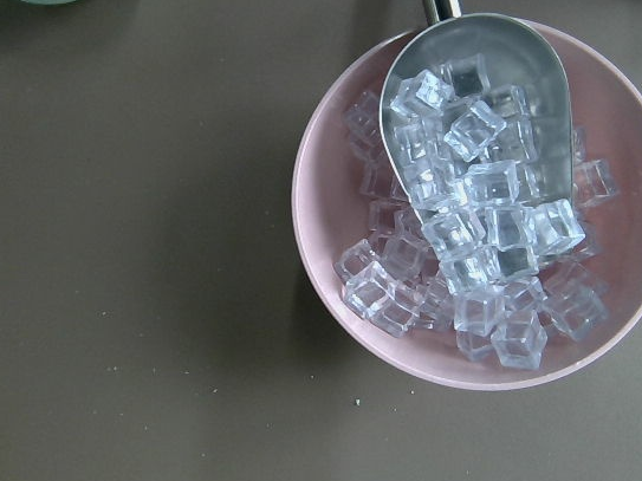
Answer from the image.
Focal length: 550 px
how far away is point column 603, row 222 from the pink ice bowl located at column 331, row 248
about 16 centimeters

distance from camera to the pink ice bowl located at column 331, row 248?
about 33 centimeters

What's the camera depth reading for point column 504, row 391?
about 36 centimeters

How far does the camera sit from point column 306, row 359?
about 38 centimeters

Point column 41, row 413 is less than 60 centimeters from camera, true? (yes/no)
yes

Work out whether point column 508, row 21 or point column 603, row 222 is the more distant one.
point column 603, row 222

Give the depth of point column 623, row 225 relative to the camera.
about 31 centimeters

